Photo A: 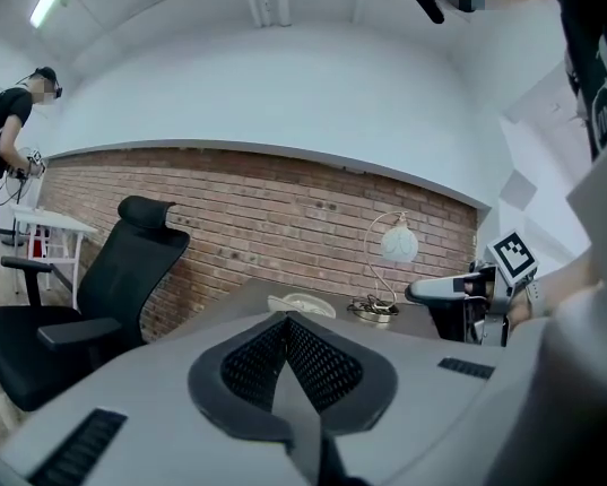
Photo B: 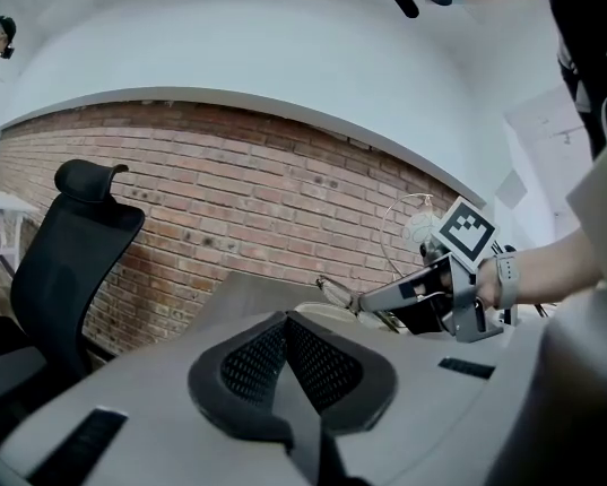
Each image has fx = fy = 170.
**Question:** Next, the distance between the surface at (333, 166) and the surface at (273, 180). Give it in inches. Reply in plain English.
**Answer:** That's roughly 10.9 in.

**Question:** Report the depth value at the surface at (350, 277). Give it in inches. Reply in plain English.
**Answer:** Depth: 30.4 in.

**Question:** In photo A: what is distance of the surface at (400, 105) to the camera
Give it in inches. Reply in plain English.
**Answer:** Around 31.5 in.

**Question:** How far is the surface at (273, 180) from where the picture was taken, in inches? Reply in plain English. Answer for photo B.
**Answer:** Close to 26.3 in.

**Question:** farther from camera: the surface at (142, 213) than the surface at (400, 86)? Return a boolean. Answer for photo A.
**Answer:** false

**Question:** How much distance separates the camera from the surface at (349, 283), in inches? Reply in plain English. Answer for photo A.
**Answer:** 35.5 in or so.

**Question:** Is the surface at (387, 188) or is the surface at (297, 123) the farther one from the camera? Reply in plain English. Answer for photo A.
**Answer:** That would be the surface at (387, 188).

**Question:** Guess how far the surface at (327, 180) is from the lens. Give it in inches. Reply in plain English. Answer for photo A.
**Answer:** It's roughly 35.9 in from the lens.

